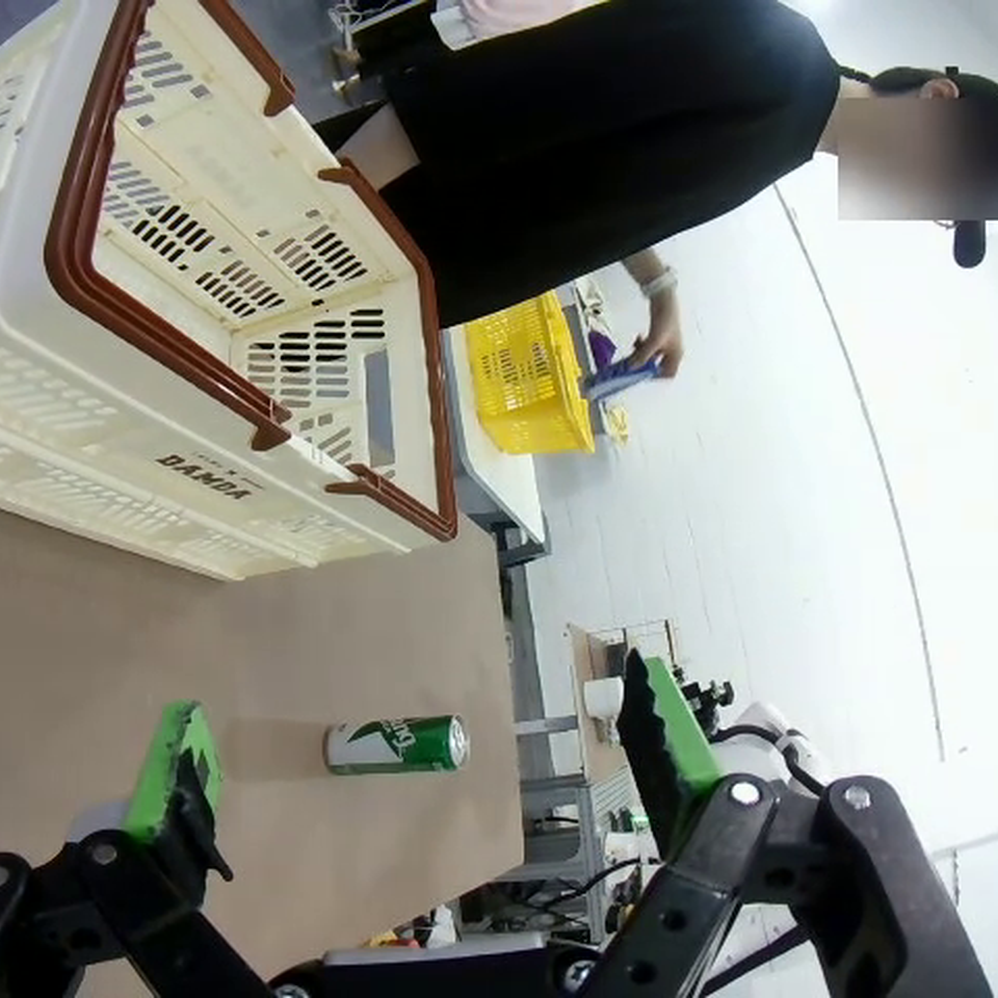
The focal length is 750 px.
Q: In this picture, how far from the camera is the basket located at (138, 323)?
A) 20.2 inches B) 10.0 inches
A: B)
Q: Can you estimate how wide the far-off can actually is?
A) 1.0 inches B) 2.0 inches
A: B)
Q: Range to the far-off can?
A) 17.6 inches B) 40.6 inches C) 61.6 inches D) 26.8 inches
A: D)
